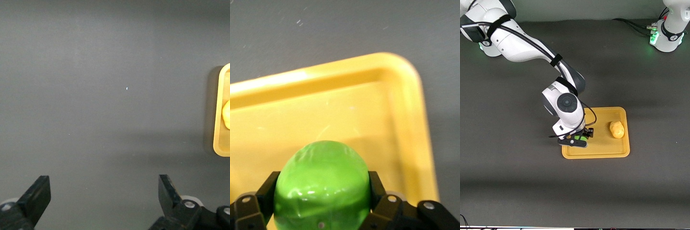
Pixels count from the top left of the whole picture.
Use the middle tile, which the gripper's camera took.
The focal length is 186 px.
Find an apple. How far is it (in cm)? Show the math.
Pixel: (321, 186)
Endpoints: (276, 185), (369, 185)
Span in the image = 369 - 276 = 93 px
Actual span ≈ 6.5 cm
Distance from the camera = focal length × actual span / span in the image = 186 × 6.5 / 93 = 13.0 cm
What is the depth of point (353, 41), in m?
0.20
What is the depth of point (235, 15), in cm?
21.7
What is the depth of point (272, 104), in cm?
22.0
